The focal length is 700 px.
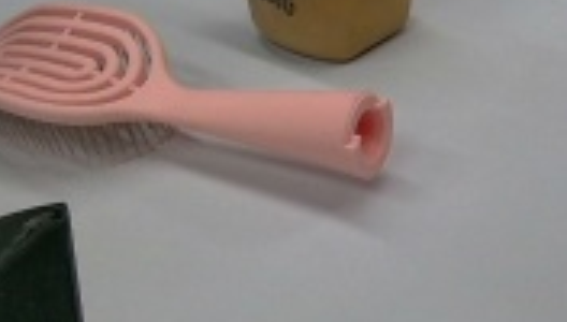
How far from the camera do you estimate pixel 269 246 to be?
0.241 m

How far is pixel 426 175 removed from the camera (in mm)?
258

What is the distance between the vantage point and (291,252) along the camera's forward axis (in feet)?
0.777

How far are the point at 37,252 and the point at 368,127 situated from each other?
175 mm

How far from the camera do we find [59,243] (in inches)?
3.37

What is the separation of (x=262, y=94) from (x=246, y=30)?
130 millimetres

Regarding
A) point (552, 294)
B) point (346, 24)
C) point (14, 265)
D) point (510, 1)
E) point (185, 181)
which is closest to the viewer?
point (14, 265)

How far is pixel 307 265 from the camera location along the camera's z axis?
0.231 metres

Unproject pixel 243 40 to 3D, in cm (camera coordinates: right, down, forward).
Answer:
(-2.0, -6.4, 37.8)

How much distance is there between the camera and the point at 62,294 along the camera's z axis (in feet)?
0.284

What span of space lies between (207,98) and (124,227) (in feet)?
0.193

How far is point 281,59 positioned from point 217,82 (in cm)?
3.4

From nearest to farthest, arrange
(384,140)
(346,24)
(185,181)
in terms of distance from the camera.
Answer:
(384,140) < (185,181) < (346,24)

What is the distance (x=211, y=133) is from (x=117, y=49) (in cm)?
7.2

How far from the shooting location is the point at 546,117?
0.275 metres

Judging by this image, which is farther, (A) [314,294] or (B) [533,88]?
(B) [533,88]

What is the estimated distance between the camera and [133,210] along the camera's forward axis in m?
0.272

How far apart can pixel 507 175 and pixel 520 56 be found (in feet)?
0.302

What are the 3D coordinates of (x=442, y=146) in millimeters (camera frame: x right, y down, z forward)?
(63, -6, 271)

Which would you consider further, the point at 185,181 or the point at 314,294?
the point at 185,181

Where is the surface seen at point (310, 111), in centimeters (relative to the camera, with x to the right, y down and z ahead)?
(1.0, -1.7, 24.4)

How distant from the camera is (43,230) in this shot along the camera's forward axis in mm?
83

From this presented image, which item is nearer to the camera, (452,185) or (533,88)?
(452,185)
